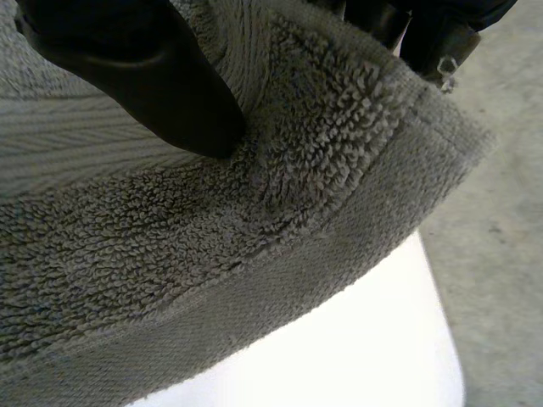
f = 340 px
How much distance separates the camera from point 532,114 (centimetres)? 45.3cm
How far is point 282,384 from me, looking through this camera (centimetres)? 22.5cm
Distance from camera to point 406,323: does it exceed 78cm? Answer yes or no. no
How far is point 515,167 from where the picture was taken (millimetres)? 469mm
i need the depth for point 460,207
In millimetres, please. 518mm
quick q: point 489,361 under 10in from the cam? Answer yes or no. no
